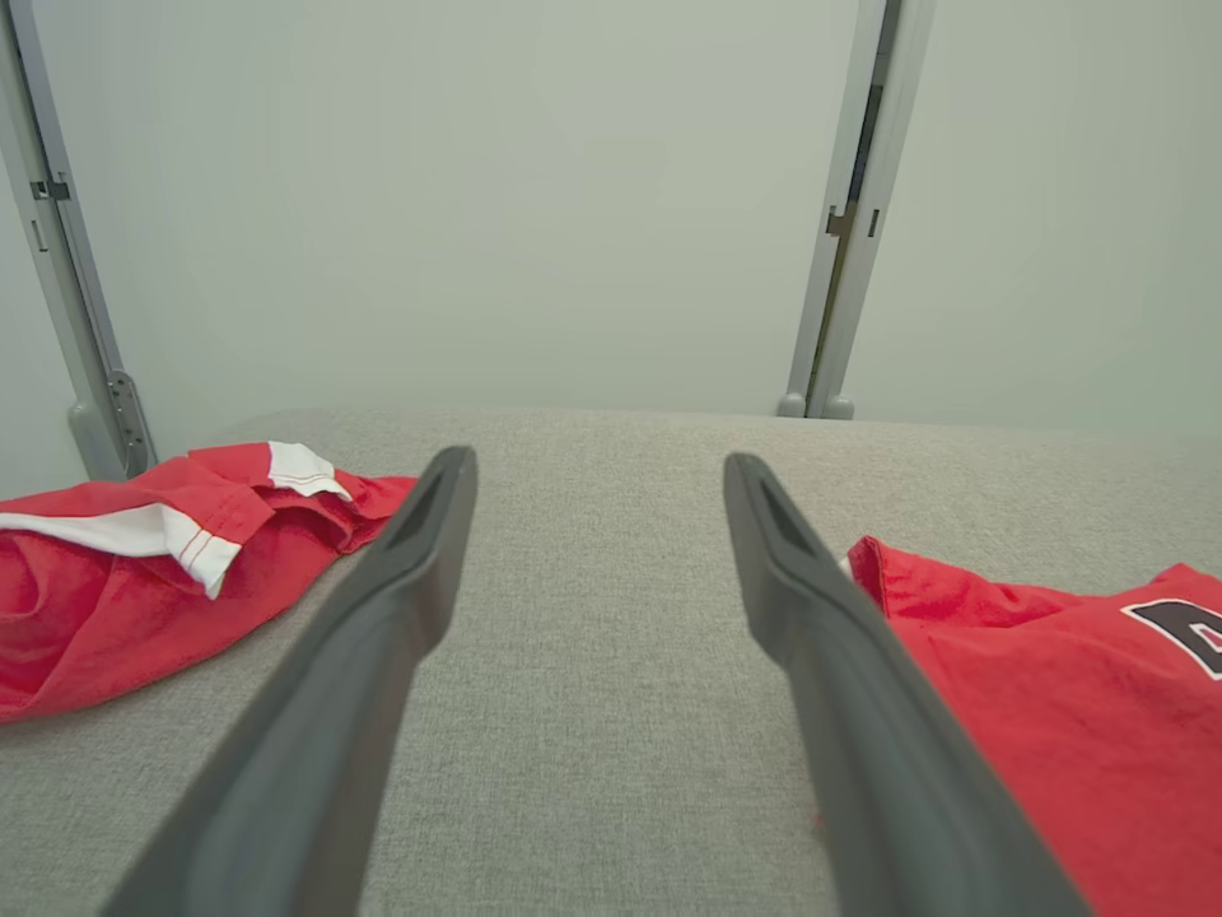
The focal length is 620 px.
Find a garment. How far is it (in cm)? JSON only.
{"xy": [91, 583], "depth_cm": 25.1}
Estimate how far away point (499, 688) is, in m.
0.264
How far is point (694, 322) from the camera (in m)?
0.861
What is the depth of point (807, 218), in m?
0.799
